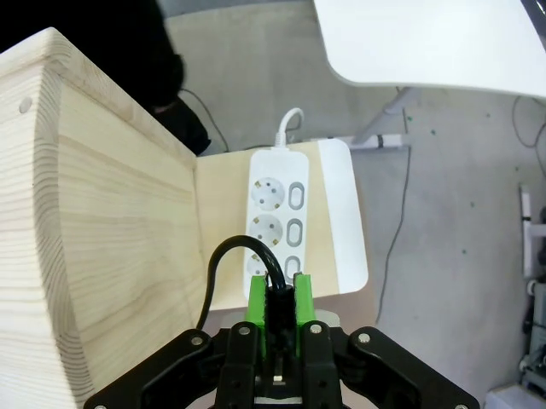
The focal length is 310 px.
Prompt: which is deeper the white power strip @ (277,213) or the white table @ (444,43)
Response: The white table.

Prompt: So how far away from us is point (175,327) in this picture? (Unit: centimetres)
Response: 24.1 cm.

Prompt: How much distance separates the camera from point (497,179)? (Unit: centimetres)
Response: 136.3 cm.

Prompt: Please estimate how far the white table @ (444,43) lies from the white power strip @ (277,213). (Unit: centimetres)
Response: 47.6 cm.

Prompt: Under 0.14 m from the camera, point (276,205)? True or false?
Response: False.

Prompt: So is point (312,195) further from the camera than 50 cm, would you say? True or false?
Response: False.

